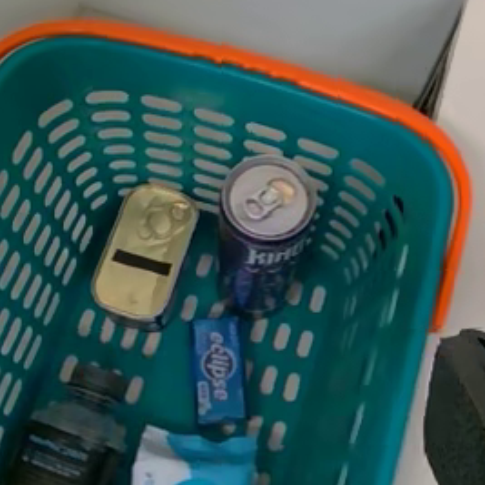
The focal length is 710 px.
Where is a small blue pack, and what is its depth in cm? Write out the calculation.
Position in the image: (217, 369)
Edge pixels: (214, 319), (222, 422)
Size in the image = sqrt((222 - 214)**2 + (422 - 319)**2) = 103 px
Real size ~ 7.4 cm
Distance = focal length * real size / size in the image = 710 * 7.4 / 103 = 51.0 cm
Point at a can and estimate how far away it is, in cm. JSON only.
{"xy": [264, 237], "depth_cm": 40.2}
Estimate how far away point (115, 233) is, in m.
0.510
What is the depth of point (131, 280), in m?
0.500
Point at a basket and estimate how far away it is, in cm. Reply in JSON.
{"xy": [405, 336], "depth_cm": 34.0}
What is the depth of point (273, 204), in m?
0.407
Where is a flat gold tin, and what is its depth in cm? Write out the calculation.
Position in the image: (144, 251)
Edge pixels: (119, 317), (171, 189)
Size in the image = sqrt((171 - 119)**2 + (317 - 189)**2) = 138 px
Real size ~ 10.2 cm
Distance = focal length * real size / size in the image = 710 * 10.2 / 138 = 52.5 cm
